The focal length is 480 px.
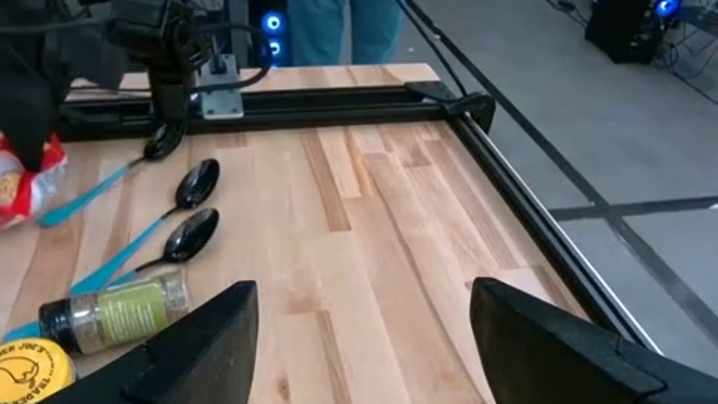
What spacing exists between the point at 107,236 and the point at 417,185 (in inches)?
13.23

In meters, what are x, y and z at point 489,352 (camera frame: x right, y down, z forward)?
(0.029, 0.034, 0.109)

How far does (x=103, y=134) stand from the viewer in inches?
22.78

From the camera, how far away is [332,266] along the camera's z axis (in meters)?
0.457

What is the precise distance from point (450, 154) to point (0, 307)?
1.657 feet

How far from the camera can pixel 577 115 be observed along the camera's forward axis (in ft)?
8.598

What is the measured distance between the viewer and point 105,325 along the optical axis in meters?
0.340

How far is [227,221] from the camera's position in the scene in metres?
0.491

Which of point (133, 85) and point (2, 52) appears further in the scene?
point (133, 85)

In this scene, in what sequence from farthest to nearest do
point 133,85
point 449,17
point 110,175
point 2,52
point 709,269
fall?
1. point 449,17
2. point 709,269
3. point 133,85
4. point 110,175
5. point 2,52

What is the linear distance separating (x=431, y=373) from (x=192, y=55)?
431 mm

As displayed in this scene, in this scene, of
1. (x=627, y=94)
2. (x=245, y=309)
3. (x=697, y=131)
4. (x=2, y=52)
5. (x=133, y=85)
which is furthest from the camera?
(x=627, y=94)

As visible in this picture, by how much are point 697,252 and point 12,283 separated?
6.986ft

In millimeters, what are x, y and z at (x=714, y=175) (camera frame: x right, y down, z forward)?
(1594, -117, 2277)

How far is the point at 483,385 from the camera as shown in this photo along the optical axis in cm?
37.5

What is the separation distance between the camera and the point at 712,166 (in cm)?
233.4

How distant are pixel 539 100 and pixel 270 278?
2.578 meters

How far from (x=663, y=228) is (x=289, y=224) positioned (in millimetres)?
1914

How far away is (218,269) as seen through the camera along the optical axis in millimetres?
440

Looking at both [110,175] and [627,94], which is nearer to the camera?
[110,175]

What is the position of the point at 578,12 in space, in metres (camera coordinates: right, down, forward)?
(1.666, -1.437, 3.858)

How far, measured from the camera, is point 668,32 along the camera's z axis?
126.28 inches

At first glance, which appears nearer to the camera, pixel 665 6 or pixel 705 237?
pixel 705 237
